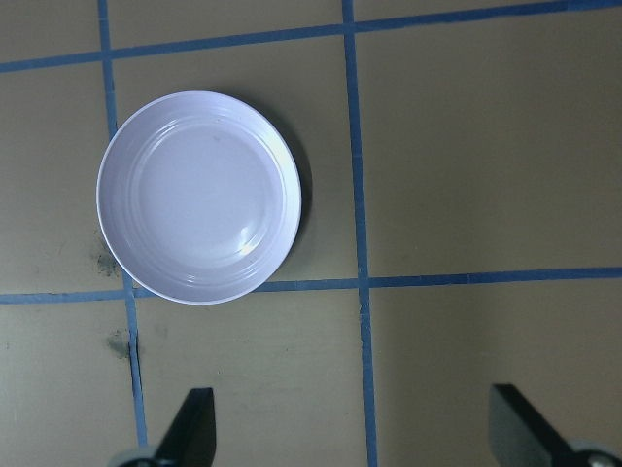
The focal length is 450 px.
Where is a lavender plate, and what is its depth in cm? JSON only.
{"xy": [200, 198], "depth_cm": 44.1}
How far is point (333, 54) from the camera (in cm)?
41.8
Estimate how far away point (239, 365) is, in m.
0.454
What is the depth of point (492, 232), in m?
0.414
